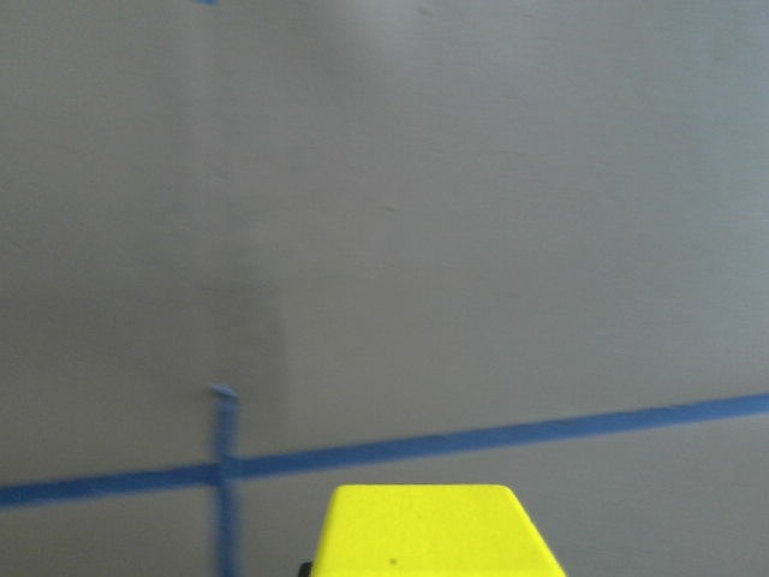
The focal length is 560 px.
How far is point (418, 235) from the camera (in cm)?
25.5
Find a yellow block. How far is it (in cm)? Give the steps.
Position in the image: (386, 529)
Edge pixels: (323, 530), (536, 530)
Span in the image = 536 - 323 = 213 px
Real span ≈ 4.6 cm
Depth = focal length × real span / span in the image = 560 × 4.6 / 213 = 12.1 cm
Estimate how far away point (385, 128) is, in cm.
25.4
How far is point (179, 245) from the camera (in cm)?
23.9
